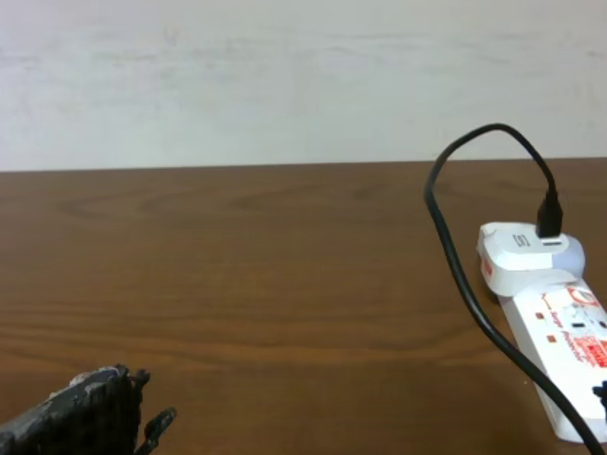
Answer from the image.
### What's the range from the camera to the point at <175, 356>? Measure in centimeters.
34.0 centimeters.

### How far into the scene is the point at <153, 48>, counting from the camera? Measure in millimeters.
552 millimeters.

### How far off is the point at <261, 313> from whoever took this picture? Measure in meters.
0.370 meters.

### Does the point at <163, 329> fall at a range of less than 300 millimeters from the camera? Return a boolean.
False

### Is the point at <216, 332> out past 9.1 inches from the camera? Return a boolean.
True

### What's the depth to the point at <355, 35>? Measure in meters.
0.518 meters.

